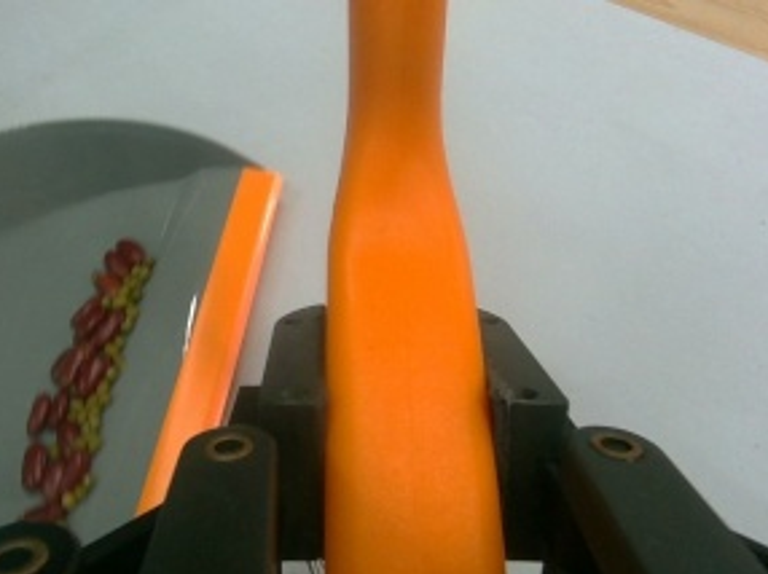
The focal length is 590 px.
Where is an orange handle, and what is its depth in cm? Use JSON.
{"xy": [412, 519], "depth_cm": 7.3}
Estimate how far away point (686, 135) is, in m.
0.256
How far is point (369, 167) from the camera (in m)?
0.103
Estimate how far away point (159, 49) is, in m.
0.322
